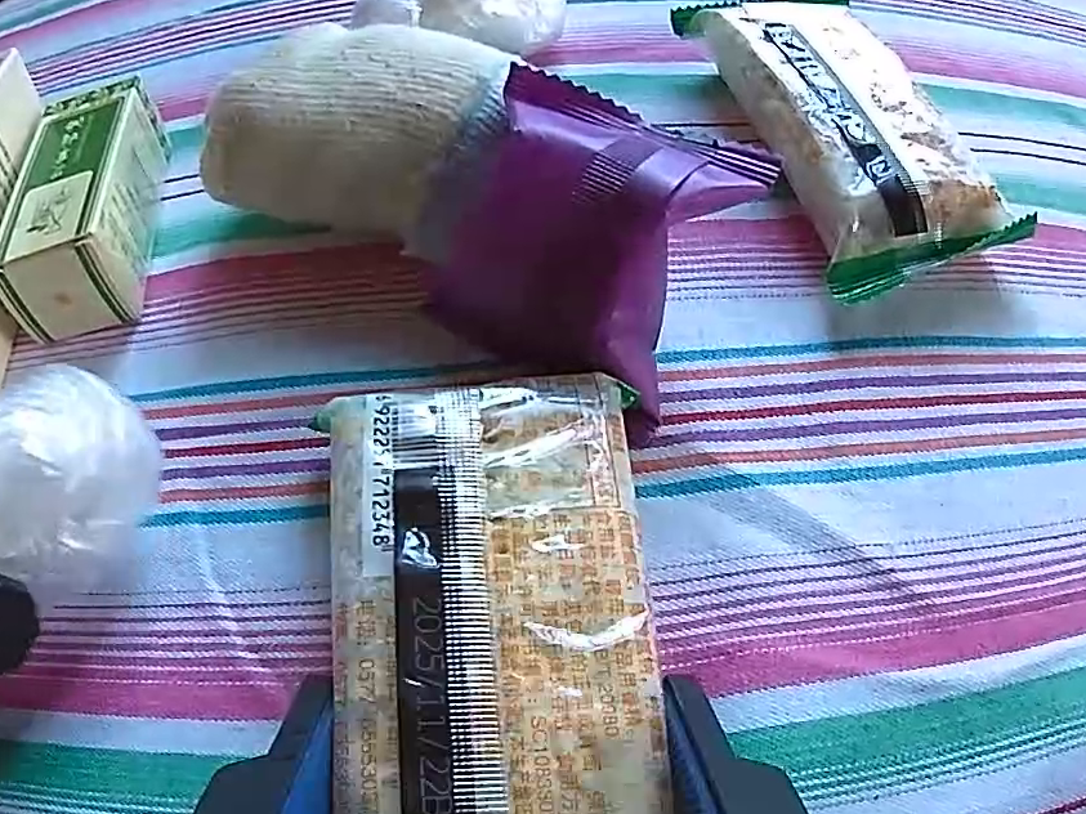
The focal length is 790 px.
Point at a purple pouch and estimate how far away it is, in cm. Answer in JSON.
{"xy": [566, 231], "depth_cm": 13.3}
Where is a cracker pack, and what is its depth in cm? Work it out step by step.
Pixel: (501, 656)
Edge pixels: (336, 703), (662, 669)
Apparent size = sqrt((662 - 336)^2 + (703 - 669)^2) = 328 px
Actual size ≈ 4.6 cm
Depth = focal length * actual size / apparent size = 790 * 4.6 / 328 = 11.1 cm
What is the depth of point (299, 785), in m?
0.09
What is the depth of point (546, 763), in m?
0.10
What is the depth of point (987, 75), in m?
0.20
